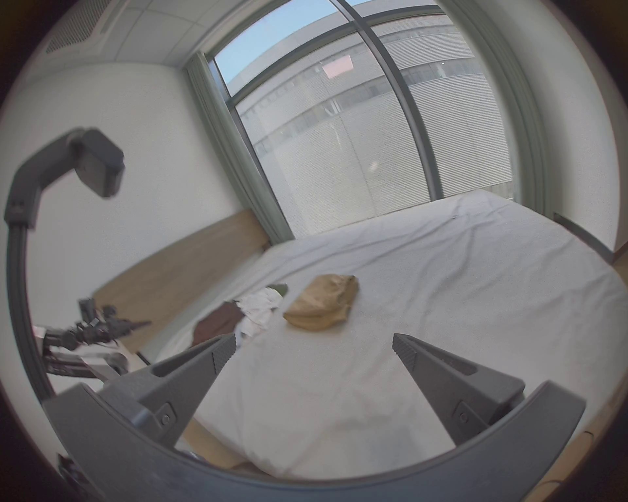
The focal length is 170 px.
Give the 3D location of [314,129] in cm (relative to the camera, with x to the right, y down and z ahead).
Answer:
(0.6, -104.5, 127.2)

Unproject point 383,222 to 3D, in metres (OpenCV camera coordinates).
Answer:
(0.484, -0.202, 1.116)

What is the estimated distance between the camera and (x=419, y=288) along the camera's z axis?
0.469 m

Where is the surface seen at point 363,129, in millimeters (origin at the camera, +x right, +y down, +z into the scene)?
(404, -978, 1151)

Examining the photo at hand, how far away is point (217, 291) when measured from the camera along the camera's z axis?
3.719 feet

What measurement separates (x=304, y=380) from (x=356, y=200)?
1372 millimetres

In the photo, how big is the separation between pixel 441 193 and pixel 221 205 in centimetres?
187.2

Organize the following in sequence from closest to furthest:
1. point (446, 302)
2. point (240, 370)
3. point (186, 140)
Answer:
1. point (446, 302)
2. point (240, 370)
3. point (186, 140)

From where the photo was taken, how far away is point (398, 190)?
1275 mm

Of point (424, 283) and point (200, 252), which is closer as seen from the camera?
point (424, 283)

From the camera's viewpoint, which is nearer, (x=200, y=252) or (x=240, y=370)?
(x=240, y=370)

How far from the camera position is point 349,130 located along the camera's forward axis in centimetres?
119.1

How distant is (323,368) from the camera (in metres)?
0.377

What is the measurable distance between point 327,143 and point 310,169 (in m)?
0.273

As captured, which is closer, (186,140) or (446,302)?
(446,302)

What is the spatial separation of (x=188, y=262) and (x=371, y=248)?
1.166 meters

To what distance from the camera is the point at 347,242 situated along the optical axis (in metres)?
1.042

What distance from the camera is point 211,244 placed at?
3.920 feet

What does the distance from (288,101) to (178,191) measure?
1214 mm

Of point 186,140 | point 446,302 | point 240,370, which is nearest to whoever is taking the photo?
point 446,302

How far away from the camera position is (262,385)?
1.244 feet

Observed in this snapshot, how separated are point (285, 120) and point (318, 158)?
0.481m

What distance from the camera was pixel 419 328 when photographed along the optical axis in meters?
0.353
